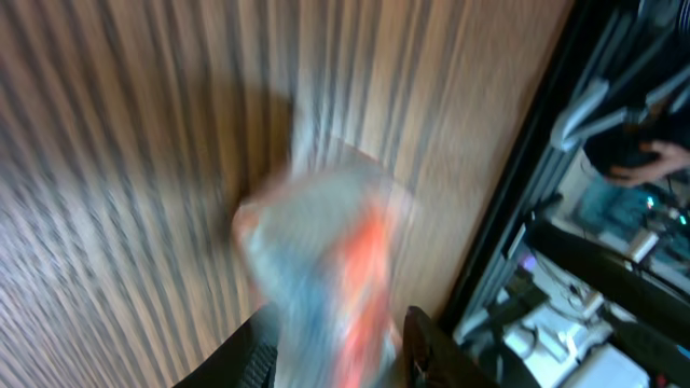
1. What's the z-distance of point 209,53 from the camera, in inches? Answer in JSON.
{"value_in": 3.5}
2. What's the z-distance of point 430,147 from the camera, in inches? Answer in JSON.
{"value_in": 6.5}
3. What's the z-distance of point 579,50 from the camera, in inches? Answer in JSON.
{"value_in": 7.2}
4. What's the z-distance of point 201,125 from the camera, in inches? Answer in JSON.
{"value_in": 3.8}
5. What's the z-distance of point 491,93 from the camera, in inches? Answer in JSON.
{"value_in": 6.7}
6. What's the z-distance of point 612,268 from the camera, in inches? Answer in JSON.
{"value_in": 9.5}
